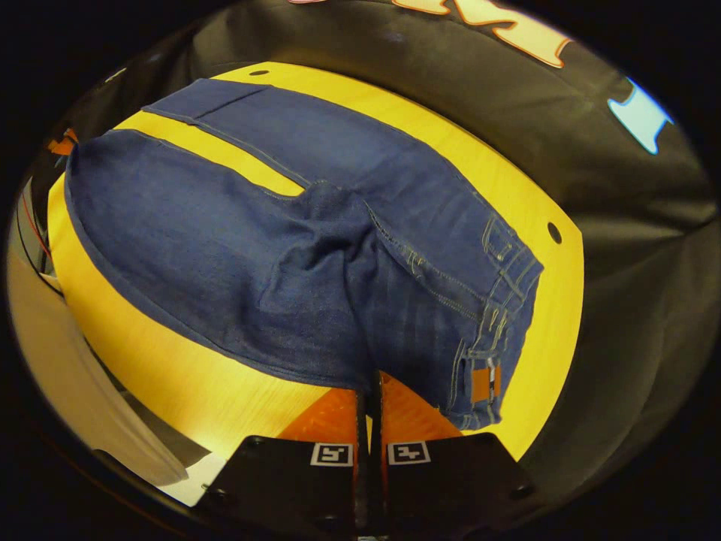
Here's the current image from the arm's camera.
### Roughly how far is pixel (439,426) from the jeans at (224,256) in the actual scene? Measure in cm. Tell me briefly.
The 3D distance between pixel (439,426) and the jeans at (224,256) comes to 21.2 cm.

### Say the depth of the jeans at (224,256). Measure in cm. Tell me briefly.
The jeans at (224,256) sits 19.3 cm from the camera.

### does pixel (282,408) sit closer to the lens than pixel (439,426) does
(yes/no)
no

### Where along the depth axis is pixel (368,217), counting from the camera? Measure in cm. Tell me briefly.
Looking through the camera, pixel (368,217) is about 24.0 cm away.

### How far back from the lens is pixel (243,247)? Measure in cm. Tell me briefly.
Seen from the camera, pixel (243,247) lies at a depth of 19.9 cm.

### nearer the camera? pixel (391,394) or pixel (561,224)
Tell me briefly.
Between pixel (391,394) and pixel (561,224), the lens is nearest to pixel (391,394).

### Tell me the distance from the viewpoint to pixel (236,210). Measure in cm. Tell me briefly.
Pixel (236,210) appears at a camera distance of 20.9 cm.

